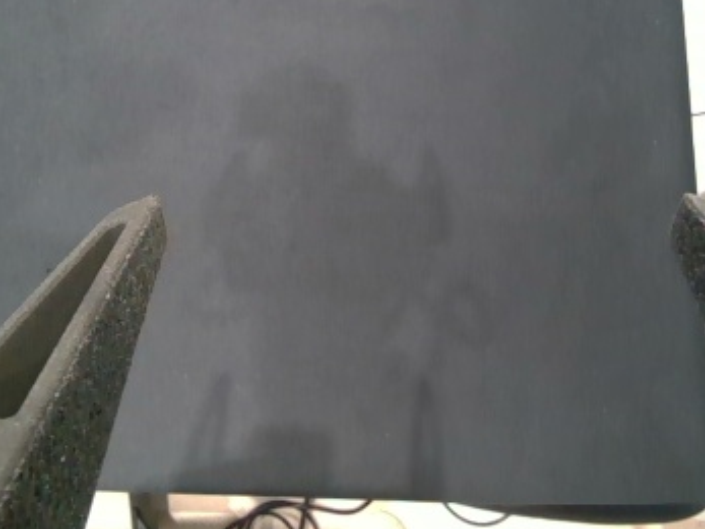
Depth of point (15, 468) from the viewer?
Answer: It's about 7.1 cm away.
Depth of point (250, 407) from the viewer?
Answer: It's about 33.6 cm away.
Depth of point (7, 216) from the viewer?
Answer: It's about 33.4 cm away.
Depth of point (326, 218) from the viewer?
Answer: It's about 35.9 cm away.
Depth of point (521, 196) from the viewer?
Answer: It's about 37.7 cm away.
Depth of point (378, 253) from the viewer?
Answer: It's about 36.0 cm away.
